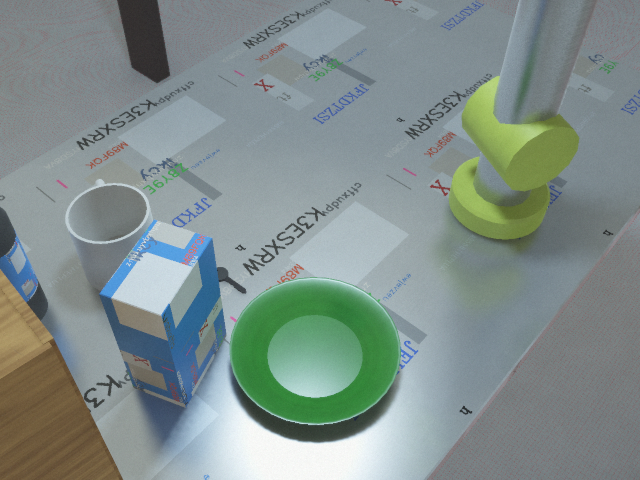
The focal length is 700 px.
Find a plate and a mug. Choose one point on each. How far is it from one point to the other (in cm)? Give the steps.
Plate: at (315, 350), depth: about 73.7 cm
Mug: at (106, 223), depth: about 81.2 cm
Difference across the image: about 27.9 cm
Depth difference = 81.2 - 73.7 = 7.5 cm
Total distance = sqrt(difference across the image^2 + depth difference^2) = sqrt(27.9^2 + 7.5^2) = 28.9 cm
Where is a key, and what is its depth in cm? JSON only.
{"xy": [225, 278], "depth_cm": 79.7}
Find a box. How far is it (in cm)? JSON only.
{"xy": [167, 311], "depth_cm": 58.1}
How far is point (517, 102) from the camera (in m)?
0.726
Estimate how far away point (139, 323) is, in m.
0.597
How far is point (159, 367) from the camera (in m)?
0.647
